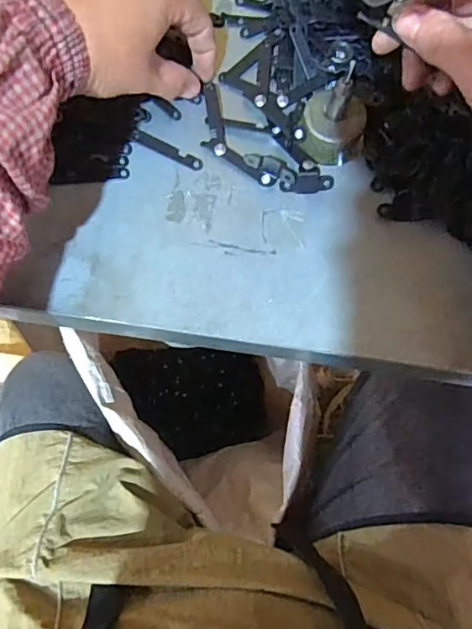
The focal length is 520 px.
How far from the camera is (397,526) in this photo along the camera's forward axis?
479 millimetres

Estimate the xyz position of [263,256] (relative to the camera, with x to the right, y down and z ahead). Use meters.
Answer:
(0.017, -0.037, 0.333)

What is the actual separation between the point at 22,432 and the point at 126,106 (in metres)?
0.38

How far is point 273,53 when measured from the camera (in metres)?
0.38

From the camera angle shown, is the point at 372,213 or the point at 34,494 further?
the point at 34,494

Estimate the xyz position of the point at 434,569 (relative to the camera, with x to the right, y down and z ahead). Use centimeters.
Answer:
(17.0, 21.9, 45.5)

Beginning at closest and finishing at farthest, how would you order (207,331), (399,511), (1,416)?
(207,331) < (399,511) < (1,416)

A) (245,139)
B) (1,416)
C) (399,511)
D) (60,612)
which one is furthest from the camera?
(1,416)

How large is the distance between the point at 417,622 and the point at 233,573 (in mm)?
150

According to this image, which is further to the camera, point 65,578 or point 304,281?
point 65,578

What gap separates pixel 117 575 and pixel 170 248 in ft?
0.98

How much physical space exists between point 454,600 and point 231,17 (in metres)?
0.50

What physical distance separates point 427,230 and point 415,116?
76 mm

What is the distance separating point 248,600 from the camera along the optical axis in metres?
0.41

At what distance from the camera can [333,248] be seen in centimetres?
33.3

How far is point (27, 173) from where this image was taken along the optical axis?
0.25m

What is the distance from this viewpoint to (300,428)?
574 mm

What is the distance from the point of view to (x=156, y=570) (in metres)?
0.45

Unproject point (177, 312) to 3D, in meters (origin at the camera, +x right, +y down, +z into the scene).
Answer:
(-0.036, -0.001, 0.320)

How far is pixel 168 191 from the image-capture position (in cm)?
34.1

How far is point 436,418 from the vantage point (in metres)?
0.50

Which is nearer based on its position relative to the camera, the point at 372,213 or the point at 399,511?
the point at 372,213

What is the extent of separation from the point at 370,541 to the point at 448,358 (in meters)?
0.24
